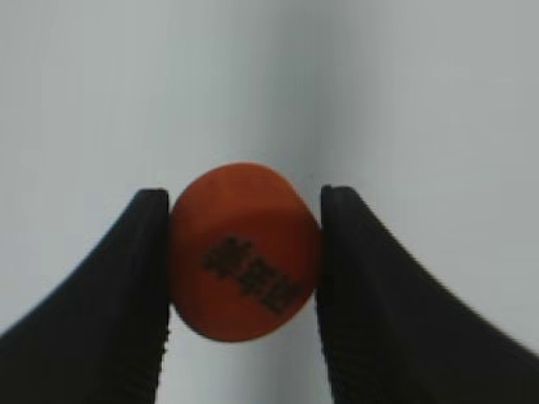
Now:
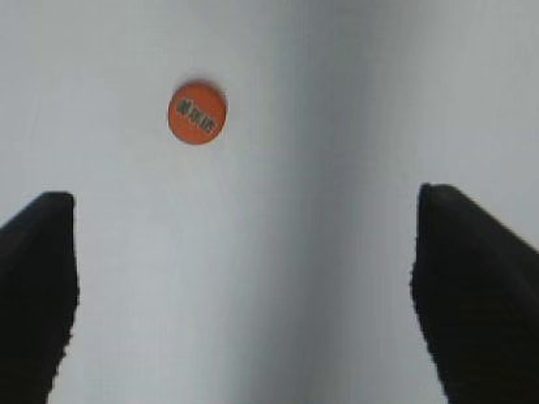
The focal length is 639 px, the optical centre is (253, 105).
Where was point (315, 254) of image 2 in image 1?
[315, 398]
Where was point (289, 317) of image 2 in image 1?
out of view
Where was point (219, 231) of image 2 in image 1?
[235, 371]
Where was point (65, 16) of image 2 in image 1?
[132, 177]
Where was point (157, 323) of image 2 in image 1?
out of view
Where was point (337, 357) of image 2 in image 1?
out of view
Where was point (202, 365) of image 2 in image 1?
out of view
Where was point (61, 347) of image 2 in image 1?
on the gripper
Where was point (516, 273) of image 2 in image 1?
on the gripper
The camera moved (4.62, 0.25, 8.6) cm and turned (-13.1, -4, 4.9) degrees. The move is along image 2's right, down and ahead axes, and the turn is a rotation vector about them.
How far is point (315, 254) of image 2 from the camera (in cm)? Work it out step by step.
In image 1: (315, 398)
Lens distortion: small
Without the rotation = (315, 398) rotated by (13.1, 4, -4.9) degrees = (372, 230)
Disparity in x = 372 − 315 = 57 px
Pixels from centre = 372 − 253 = 119 px
Depth = (focal length × move right − pixels from centre × move ahead) / disparity = (639 × 4.62 − 119 × 8.6) / 57 = (2952.18 − 1023.4) / 57 = 1928.78 / 57 = 33.8 cm
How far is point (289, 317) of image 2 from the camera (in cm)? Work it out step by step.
In image 1: out of view, so can't triangulate
Depth by eye ≈ 34.7 cm
